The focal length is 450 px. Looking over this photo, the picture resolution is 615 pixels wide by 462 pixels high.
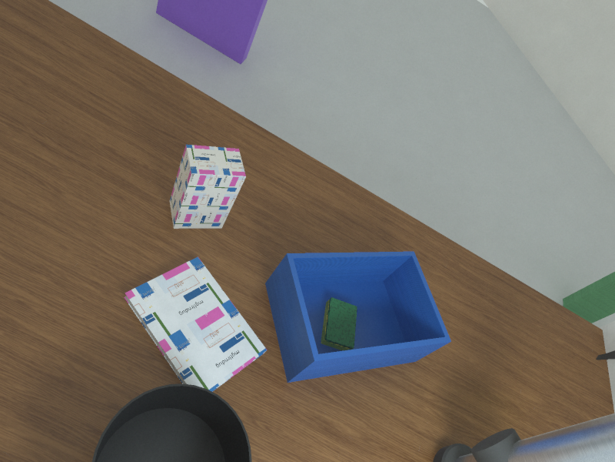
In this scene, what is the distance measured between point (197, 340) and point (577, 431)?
591mm

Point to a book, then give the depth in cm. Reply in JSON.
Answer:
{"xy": [195, 326], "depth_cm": 78.8}

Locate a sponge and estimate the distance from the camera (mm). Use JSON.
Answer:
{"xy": [339, 325], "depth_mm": 897}

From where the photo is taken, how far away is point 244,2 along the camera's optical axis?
81.45 inches

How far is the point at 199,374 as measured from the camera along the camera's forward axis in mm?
746

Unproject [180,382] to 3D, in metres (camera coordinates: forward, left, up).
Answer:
(0.744, 0.209, -0.248)

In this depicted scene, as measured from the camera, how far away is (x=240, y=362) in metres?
0.79

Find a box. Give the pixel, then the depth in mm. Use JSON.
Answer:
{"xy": [206, 186], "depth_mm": 811}

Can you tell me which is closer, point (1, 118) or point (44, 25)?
point (1, 118)

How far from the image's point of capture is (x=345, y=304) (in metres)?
0.93

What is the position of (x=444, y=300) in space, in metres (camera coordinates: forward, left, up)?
(1.093, -0.331, -0.168)

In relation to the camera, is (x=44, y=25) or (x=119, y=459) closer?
(x=119, y=459)

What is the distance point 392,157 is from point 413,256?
151.9 cm

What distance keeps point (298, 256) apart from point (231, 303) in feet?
0.50

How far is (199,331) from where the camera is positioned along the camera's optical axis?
2.579 ft

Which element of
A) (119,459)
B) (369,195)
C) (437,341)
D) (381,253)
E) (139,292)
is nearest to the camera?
(119,459)

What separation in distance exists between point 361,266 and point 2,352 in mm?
633

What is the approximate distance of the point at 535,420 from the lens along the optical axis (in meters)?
1.00

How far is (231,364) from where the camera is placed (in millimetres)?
777

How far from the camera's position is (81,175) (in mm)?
880
